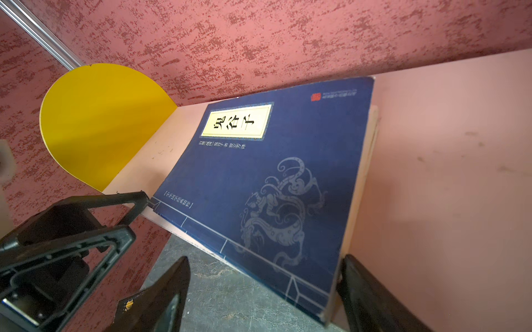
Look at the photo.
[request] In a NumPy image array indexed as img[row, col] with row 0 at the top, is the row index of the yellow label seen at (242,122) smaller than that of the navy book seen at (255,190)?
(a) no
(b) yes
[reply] (b) yes
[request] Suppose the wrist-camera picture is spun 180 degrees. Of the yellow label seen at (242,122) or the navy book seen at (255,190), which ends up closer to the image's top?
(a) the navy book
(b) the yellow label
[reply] (a) the navy book
